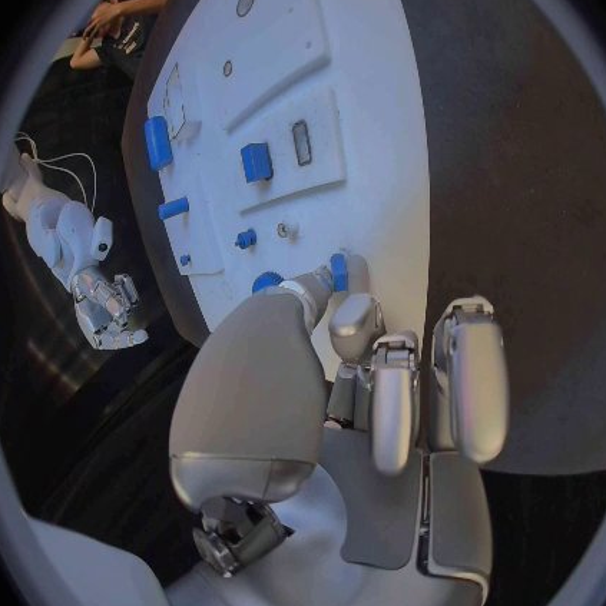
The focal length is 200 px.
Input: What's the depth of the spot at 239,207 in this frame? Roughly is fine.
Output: That's 18 cm.
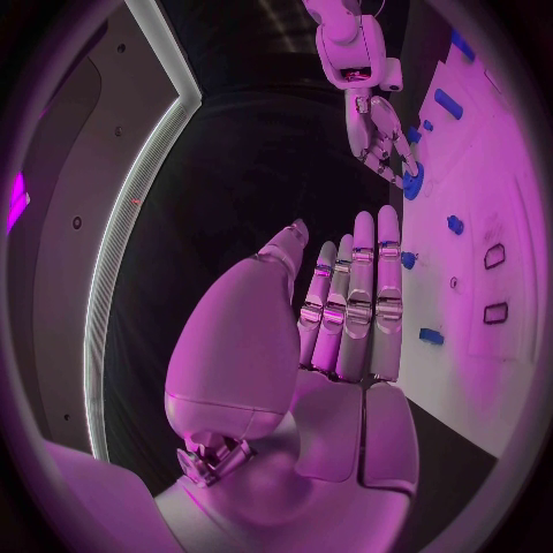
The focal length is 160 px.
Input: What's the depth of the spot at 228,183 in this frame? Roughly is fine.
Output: That's 71 cm.
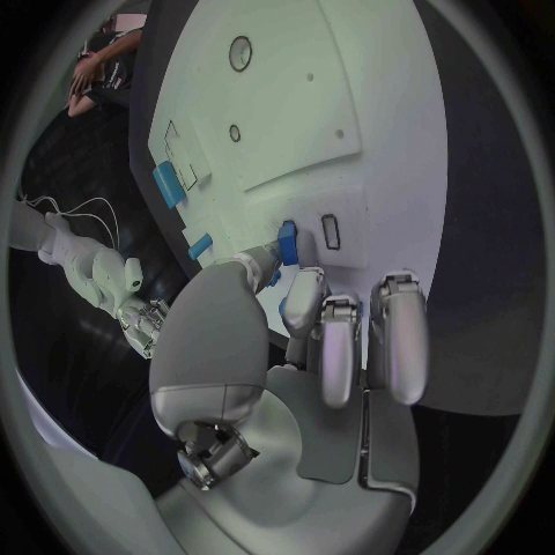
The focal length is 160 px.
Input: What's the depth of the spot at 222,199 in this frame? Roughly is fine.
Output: That's 17 cm.
